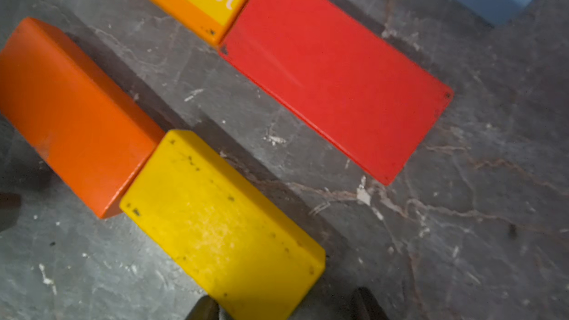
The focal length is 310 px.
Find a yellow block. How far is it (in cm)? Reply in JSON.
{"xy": [231, 239], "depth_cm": 9.0}
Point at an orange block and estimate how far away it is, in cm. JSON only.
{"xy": [72, 113], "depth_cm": 9.6}
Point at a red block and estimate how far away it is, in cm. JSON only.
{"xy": [329, 69], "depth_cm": 8.4}
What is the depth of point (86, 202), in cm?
9.6
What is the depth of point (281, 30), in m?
0.09
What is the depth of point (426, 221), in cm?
9.4
